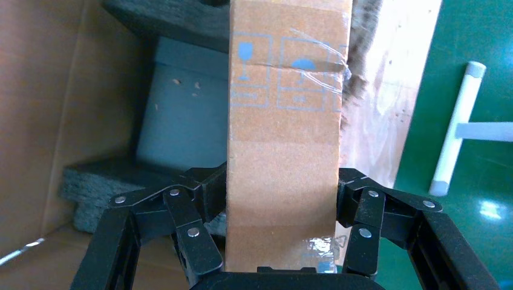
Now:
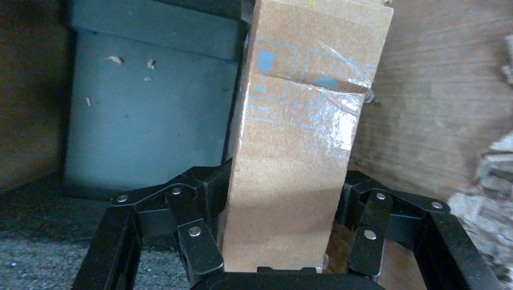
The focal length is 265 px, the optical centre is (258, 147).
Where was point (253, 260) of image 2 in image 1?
[240, 183]
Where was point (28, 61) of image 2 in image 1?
[126, 82]
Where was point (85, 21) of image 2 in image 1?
[162, 58]
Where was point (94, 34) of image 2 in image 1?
[165, 66]
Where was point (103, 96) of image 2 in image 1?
[166, 104]
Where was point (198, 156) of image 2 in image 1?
[224, 148]
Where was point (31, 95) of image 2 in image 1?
[124, 102]
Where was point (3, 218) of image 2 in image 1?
[107, 172]
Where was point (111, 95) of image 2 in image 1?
[171, 104]
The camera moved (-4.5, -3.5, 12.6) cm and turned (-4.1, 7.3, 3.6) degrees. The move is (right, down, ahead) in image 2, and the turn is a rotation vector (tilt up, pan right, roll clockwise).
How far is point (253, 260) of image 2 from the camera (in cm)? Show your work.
Same point in image 1: (240, 183)
Lens distortion: small
Corrected for the turn = (240, 183) rotated by (4.1, -7.3, -3.6) degrees = (208, 166)
Parallax in y = 166 - 260 = -94 px
Pixels from centre = 166 - 147 = 19 px
Depth = (focal length · move down - pixels from centre · move ahead) / parallax = (265 · (-3.5) - 19 · 12.6) / (-94) = (-927.5 - 239.4) / (-94) = -1166.9 / (-94) = 12.4 cm
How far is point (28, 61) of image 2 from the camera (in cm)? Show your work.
Same point in image 1: (126, 82)
Lens distortion: small
Corrected for the turn = (126, 82) rotated by (4.1, -7.3, -3.6) degrees = (72, 66)
Parallax in x = 72 - 28 = 44 px
Pixels from centre = 72 - 258 = -186 px
Depth = (focal length · move right - pixels from centre · move ahead) / parallax = (265 · (-4.5) - (-186) · 12.6) / 44 = (-1192.5 - (-2343.6)) / 44 = 1151.1 / 44 = 26.2 cm
